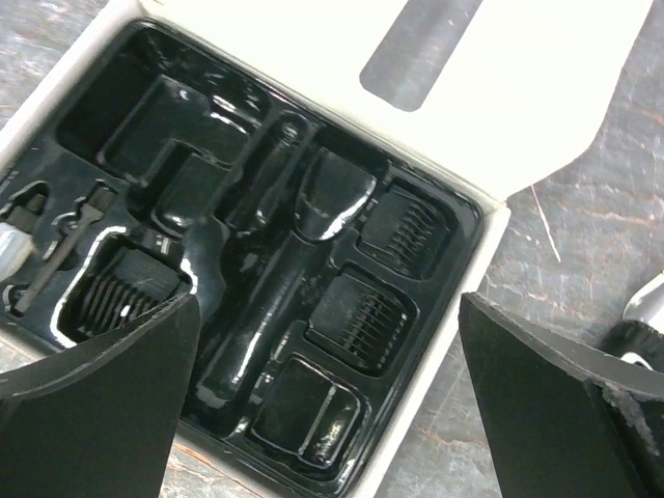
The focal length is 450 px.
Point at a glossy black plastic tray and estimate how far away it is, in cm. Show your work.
Pixel: (263, 213)
Edges: (29, 147), (413, 369)
Size in pixels = sqrt((413 - 29)**2 + (369 - 147)**2) = 444 px
Actual size ~ 25.0 cm
Distance = focal length * actual size / size in pixels = 450 * 25.0 / 444 = 25.3 cm
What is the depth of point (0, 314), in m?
0.233
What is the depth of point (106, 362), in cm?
8.9
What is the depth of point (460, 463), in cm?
29.3
